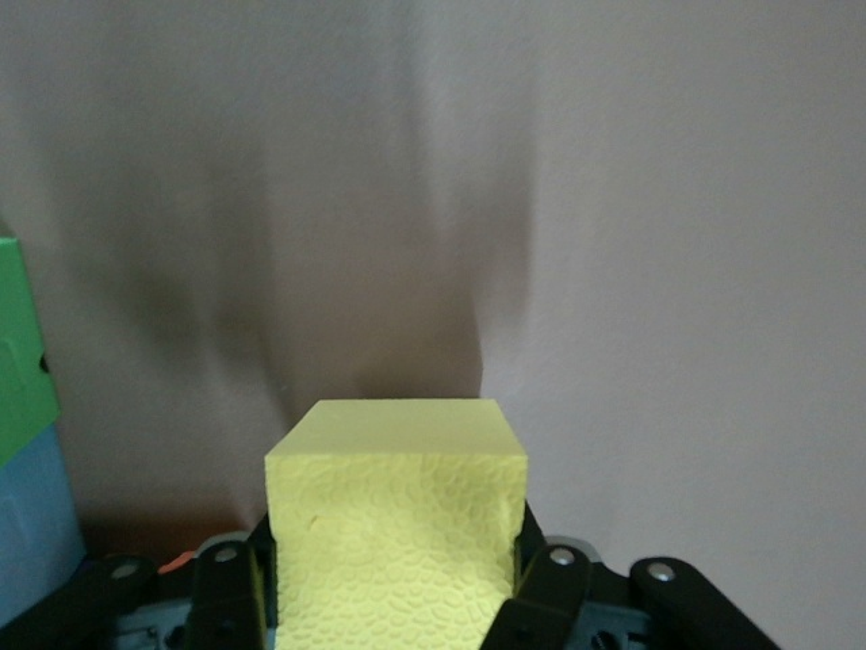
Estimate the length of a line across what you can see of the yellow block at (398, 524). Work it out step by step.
Physical size ≈ 5.9 cm
Edges: (271, 524), (520, 524)
Apparent size = 520 - 271 = 249 px
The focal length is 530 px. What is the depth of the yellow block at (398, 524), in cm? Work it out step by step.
Depth = focal length * physical size / apparent size = 530 * 5.9 / 249 = 12.6 cm
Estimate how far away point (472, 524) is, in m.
0.126
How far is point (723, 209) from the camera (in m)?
0.178
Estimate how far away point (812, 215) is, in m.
0.183
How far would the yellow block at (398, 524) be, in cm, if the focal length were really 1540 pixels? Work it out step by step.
Depth = focal length * physical size / apparent size = 1540 * 5.9 / 249 = 36.5 cm
